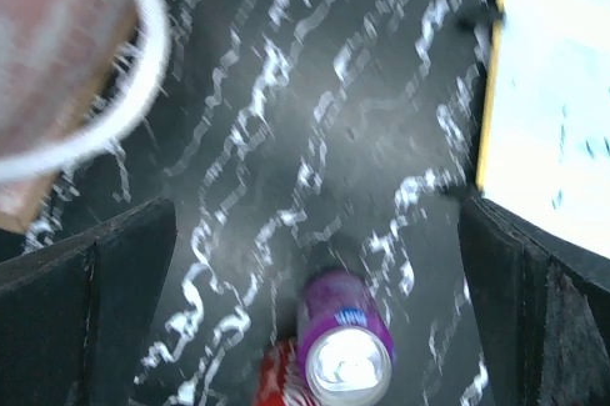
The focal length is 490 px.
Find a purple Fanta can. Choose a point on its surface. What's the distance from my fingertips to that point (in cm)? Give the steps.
Where the fingertips would meet: at (317, 206), depth ≈ 14.9 cm
Purple Fanta can: at (345, 355), depth ≈ 31.2 cm
Ahead = object depth − fingertip depth = 31.2 − 14.9 = 16.3 cm
Right of the fingertips ≈ 0.9 cm
Down from the fingertips ≈ 11.3 cm
Straight-line distance = √(ahead² + right² + down²) = √(16.3² + 0.9² + 11.3²) = 19.9 cm
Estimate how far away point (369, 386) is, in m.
0.312
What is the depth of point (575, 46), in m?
0.374
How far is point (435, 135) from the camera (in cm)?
43.0
